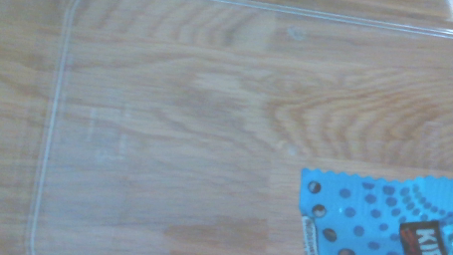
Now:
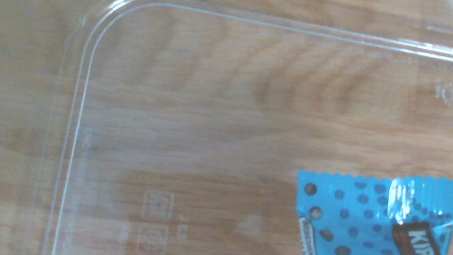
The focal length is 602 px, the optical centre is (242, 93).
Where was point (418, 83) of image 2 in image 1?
[276, 27]
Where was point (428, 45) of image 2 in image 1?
[283, 5]
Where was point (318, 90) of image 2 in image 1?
[212, 32]
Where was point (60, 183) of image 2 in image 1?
[54, 85]
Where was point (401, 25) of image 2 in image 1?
out of view
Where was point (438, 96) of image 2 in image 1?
[290, 35]
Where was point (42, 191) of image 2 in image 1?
[44, 89]
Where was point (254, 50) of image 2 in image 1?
[171, 9]
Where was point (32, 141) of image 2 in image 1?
[38, 62]
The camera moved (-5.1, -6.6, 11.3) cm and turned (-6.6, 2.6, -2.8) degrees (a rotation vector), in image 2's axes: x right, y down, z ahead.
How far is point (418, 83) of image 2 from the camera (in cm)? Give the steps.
Match in image 1: (276, 27)
Lens distortion: small
Corrected for the turn = (276, 27) rotated by (6.6, -2.6, 2.8) degrees = (254, -43)
Shift in x = 254 - 418 = -164 px
Pixels from centre = 254 - 242 = 12 px
Depth = (focal length · move right - pixels from centre · move ahead) / shift = (602 · (-5.1) - 12 · 11.3) / (-164) = (-3070.2 - 135.6) / (-164) = -3205.8 / (-164) = 19.5 cm
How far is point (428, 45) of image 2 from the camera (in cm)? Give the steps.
Match in image 1: (283, 5)
Lens distortion: small
Corrected for the turn = (283, 5) rotated by (6.6, -2.6, 2.8) degrees = (262, -66)
Shift in x = 262 - 428 = -166 px
Pixels from centre = 262 - 242 = 20 px
Depth = (focal length · move right - pixels from centre · move ahead) / shift = (602 · (-5.1) - 20 · 11.3) / (-166) = (-3070.2 - 226) / (-166) = -3296.2 / (-166) = 19.9 cm
